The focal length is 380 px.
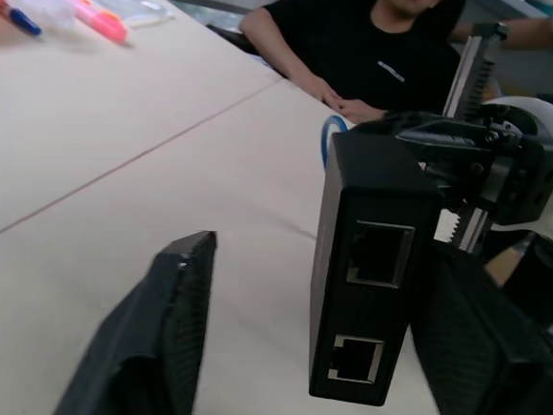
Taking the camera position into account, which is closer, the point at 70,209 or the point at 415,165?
the point at 415,165

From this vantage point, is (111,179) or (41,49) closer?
(111,179)

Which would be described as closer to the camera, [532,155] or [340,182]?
[340,182]

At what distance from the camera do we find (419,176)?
81 millimetres

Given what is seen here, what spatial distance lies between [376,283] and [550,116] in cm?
12.8

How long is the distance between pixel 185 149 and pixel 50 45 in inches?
7.66

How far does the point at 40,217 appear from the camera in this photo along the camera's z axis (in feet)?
0.774

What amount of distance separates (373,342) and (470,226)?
0.290ft

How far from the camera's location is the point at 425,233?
76 mm

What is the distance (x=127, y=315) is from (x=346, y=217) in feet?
0.149

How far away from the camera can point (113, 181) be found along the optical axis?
294 millimetres

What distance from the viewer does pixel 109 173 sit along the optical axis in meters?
0.298

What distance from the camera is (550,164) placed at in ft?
0.439

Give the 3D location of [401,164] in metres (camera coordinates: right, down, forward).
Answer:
(0.029, -0.010, 0.087)

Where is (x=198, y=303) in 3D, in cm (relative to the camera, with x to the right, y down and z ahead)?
(-1.6, 2.0, 7.9)

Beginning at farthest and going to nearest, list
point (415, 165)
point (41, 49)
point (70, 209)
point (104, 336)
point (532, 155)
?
point (41, 49) > point (70, 209) > point (532, 155) > point (415, 165) > point (104, 336)

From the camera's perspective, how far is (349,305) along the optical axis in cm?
8.2

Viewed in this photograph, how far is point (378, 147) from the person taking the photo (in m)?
0.097

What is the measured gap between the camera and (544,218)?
148 millimetres

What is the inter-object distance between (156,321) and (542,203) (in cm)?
14.7

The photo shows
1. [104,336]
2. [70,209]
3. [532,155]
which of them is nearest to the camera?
[104,336]

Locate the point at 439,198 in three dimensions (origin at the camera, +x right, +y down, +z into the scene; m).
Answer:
(0.032, -0.002, 0.075)

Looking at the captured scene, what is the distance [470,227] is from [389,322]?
0.285 feet
